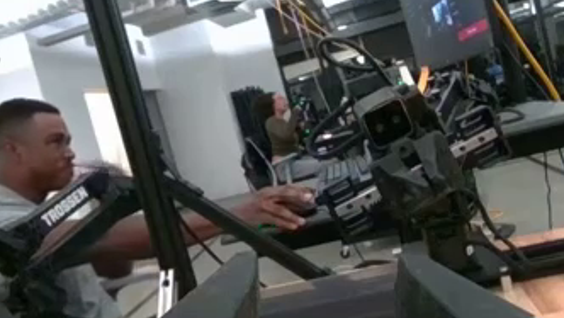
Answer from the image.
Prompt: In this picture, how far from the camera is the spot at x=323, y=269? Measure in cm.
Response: Estimated at 74.2 centimeters.

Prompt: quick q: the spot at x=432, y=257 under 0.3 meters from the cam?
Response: Nope

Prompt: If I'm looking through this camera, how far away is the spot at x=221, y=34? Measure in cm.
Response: Roughly 526.9 centimeters from the viewpoint.

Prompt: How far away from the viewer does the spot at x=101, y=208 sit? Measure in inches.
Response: That's 31.4 inches.

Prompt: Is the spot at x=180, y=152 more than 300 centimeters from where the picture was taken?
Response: Yep

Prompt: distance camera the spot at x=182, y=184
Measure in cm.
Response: It's about 74.8 centimeters away.

